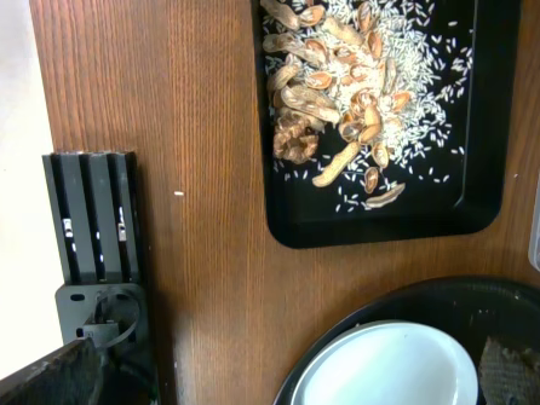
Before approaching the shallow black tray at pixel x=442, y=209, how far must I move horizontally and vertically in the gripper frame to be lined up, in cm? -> 13.2 right, then 7.3 down
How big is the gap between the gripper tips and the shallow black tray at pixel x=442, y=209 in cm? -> 28.8
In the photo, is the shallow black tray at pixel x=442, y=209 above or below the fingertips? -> above
